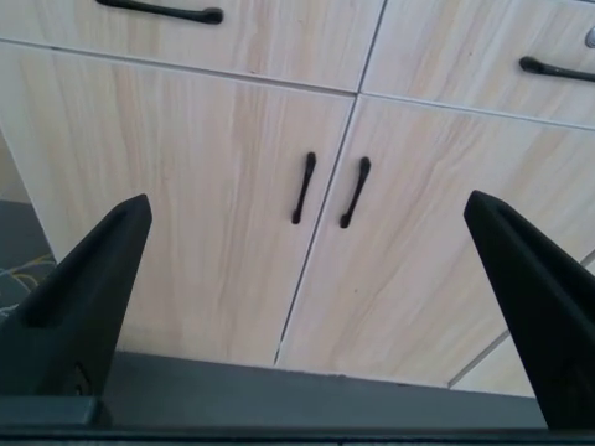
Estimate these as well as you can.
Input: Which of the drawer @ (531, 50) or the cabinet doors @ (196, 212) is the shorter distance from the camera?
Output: The drawer.
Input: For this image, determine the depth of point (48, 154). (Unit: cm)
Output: 54.7 centimetres.
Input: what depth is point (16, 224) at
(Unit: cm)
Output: 124.4 centimetres.
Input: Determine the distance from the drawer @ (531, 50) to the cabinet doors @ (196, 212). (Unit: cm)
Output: 47.5 centimetres.
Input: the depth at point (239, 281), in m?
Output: 0.760 metres.
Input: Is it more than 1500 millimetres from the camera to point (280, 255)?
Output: No.
